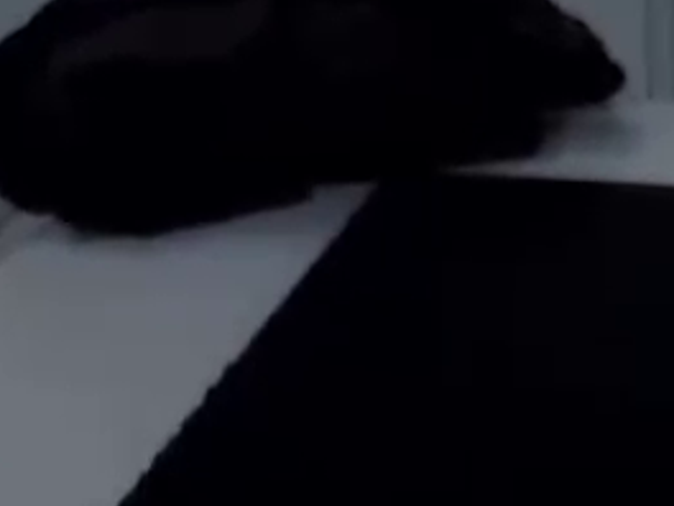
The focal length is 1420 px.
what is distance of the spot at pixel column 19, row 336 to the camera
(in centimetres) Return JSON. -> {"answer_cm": 74.9}
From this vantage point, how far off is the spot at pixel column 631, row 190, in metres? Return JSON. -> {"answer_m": 0.863}
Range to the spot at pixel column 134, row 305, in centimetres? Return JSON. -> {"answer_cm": 77.8}
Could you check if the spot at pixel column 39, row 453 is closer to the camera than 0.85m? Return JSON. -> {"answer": true}
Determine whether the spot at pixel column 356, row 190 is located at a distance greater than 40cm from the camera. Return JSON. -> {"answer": true}
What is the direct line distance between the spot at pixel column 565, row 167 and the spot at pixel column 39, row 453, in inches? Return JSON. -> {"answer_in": 18.3}
